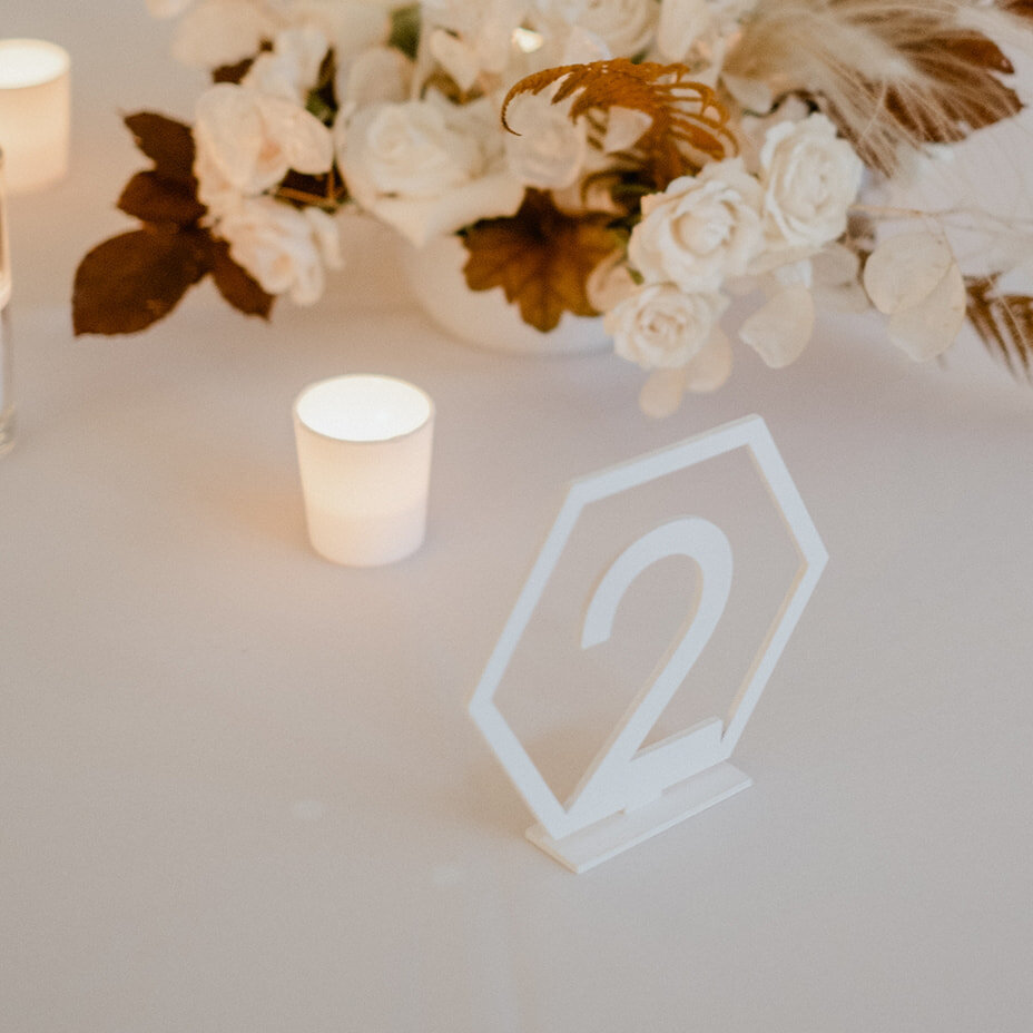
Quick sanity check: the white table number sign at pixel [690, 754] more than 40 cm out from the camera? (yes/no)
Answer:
yes
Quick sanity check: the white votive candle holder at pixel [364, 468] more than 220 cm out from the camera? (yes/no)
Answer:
no
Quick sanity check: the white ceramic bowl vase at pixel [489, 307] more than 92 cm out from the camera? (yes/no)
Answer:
yes
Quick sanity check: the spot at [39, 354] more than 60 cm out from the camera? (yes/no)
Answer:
yes
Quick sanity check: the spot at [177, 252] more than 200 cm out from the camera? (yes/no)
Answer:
no
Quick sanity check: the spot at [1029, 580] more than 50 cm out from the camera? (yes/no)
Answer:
yes
